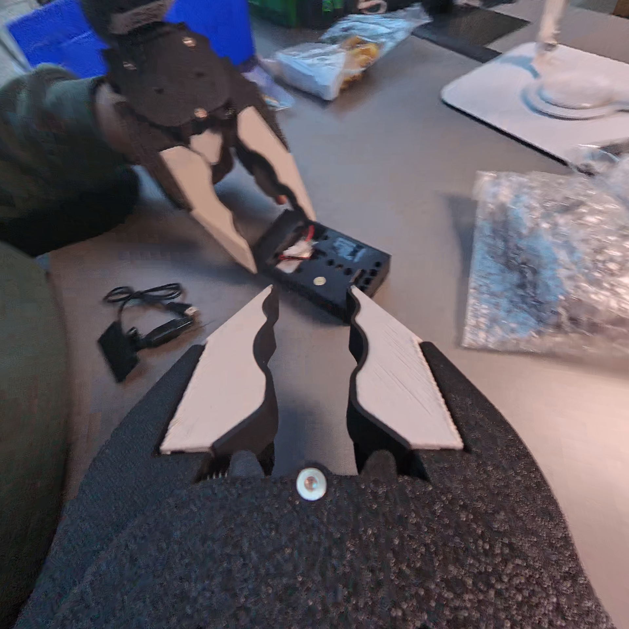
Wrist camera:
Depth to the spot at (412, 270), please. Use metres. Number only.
0.219
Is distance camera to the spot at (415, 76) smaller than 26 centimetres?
no
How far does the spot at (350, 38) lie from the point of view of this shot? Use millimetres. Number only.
355
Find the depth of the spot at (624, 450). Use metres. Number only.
0.146
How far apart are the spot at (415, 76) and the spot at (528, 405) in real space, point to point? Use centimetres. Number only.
41.2
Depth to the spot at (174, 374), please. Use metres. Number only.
0.081
